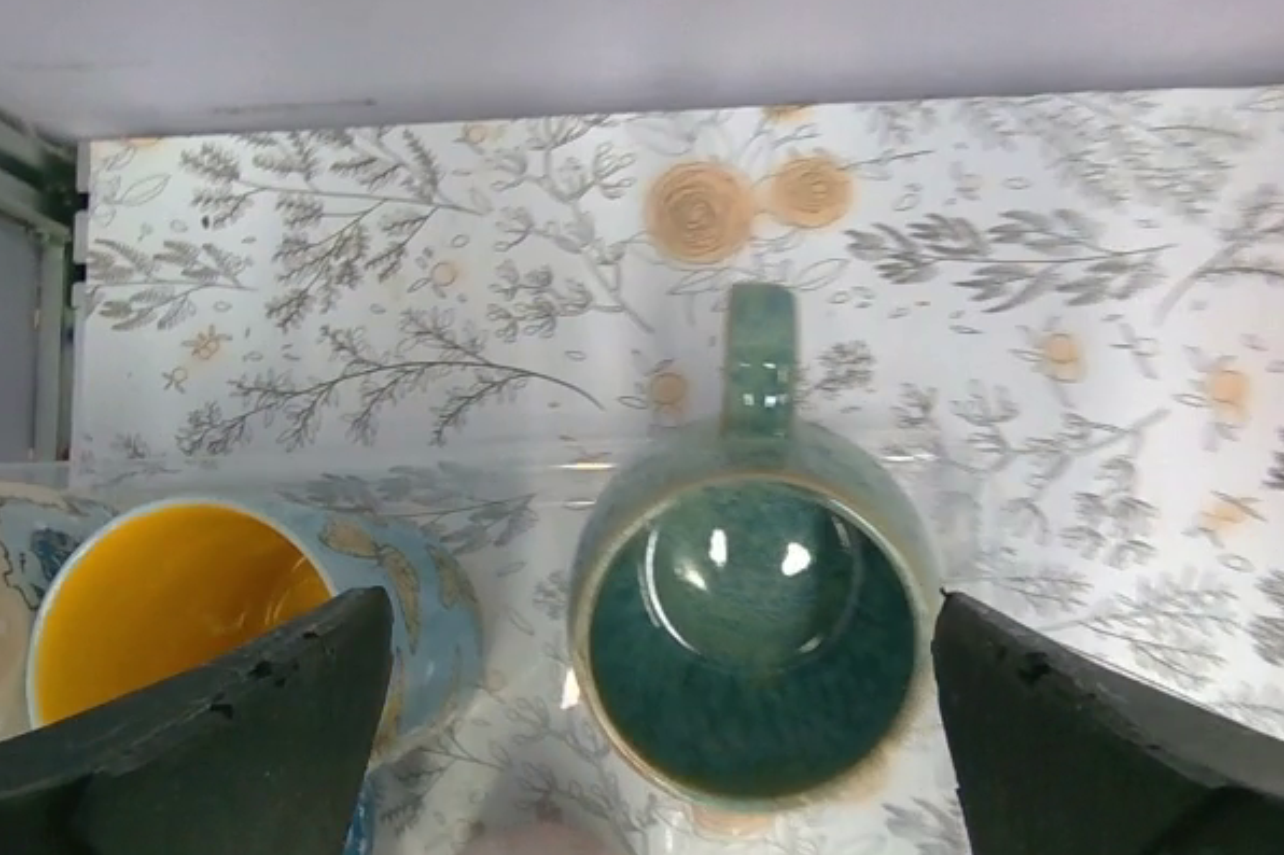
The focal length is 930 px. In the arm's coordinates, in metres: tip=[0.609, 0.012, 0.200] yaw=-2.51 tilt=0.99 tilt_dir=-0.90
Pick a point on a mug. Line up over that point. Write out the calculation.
Mug: at (755, 591)
Spot straight below the gripper: (691, 602)
Error right in the picture ≈ 0.021 m
Error up in the picture ≈ 0.003 m
Picture right, in the arm's axes = (cos(yaw), sin(yaw)) = (cos(-2.51), sin(-2.51)) = (-0.807, -0.590)
Picture up, in the arm's axes = (-sin(yaw), cos(yaw)) = (0.590, -0.807)
Move = error right × picture right + error up × picture up = 0.021 × (-0.807, -0.590) + 0.003 × (0.590, -0.807) = (-0.015, -0.015) m
New position = tip + move = (0.609, 0.012) + (-0.015, -0.015) = (0.594, -0.003) m
Distance to move = √((-0.015)² + (-0.015)²) = 0.021 m
Lined up already (within 0.02 m)? 0.021 ≥ 0.02, so no
